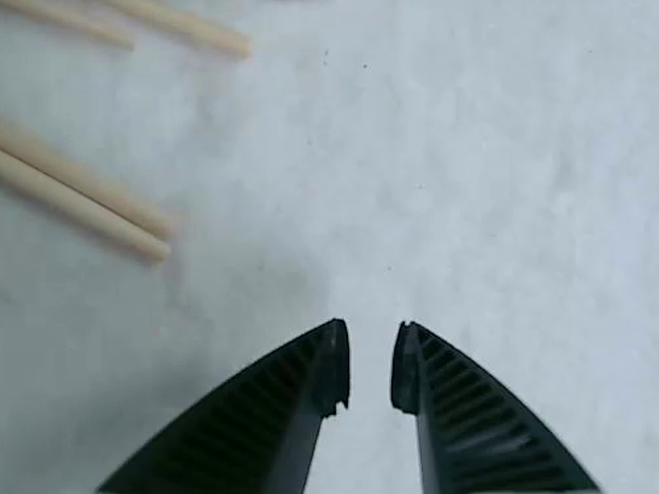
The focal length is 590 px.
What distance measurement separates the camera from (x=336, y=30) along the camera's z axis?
6.35 inches

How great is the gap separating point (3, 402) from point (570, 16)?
186 millimetres

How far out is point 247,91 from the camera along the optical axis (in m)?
0.152

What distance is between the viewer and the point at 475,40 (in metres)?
0.173

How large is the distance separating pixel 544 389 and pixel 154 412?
0.326 feet

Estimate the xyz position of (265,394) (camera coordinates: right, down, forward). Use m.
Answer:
(-0.011, 0.025, 0.102)

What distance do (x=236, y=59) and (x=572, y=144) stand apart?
0.332ft

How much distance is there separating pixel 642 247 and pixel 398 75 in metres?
0.091

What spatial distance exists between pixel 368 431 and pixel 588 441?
64 millimetres

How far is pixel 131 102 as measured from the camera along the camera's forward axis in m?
0.144

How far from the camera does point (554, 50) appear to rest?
0.180m

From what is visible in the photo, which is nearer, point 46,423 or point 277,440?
point 277,440

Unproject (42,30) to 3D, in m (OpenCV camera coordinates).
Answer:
(-0.065, -0.050, 0.142)

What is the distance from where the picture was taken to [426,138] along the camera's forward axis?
0.534 feet

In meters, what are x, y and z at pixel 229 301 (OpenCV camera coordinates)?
(-0.023, 0.013, 0.141)

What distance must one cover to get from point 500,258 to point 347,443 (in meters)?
0.064

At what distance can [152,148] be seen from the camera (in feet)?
0.469

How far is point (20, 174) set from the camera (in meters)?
0.134

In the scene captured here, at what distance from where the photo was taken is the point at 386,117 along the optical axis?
0.160 meters

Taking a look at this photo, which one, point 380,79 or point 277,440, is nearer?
point 277,440

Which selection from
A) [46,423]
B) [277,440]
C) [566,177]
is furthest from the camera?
[566,177]

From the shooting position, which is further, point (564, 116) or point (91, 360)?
point (564, 116)

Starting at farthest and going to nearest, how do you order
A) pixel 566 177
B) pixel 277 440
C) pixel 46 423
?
1. pixel 566 177
2. pixel 46 423
3. pixel 277 440
